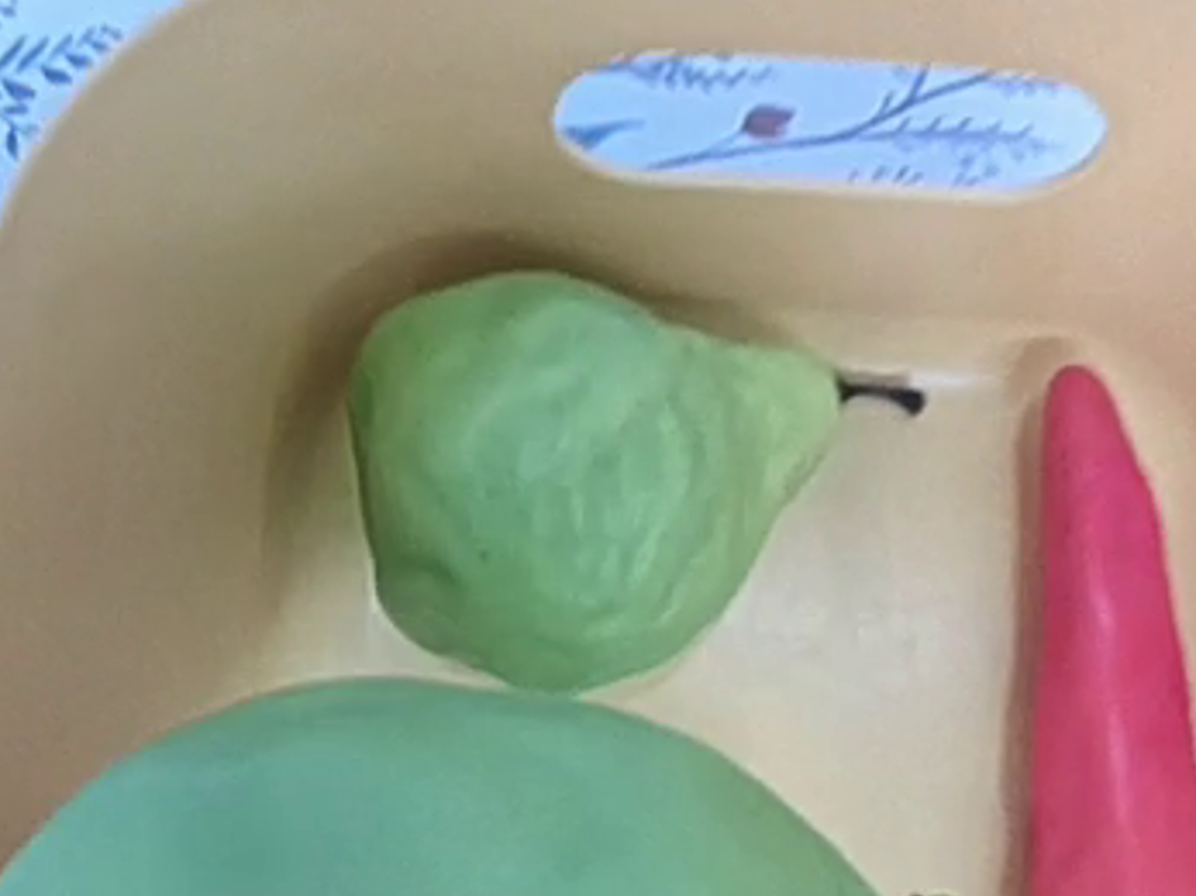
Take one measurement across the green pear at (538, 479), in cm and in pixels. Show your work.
Actual size ≈ 6.8 cm
Edge pixels: (349, 418), (755, 551)
Size in pixels = sqrt((755 - 349)^2 + (551 - 418)^2) = 427 px
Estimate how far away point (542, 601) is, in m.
0.168
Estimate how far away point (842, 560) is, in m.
0.215
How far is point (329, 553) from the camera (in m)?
0.223
